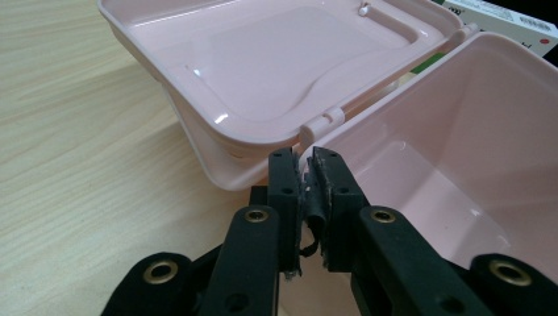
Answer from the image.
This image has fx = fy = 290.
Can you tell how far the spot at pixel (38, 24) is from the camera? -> 28.8 cm.
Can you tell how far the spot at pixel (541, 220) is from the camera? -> 23.1 cm.
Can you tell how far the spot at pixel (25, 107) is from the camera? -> 23.7 cm.
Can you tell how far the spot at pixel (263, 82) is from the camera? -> 17.7 cm.
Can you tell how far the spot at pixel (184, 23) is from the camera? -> 20.1 cm.
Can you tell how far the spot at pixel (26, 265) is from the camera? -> 18.0 cm.
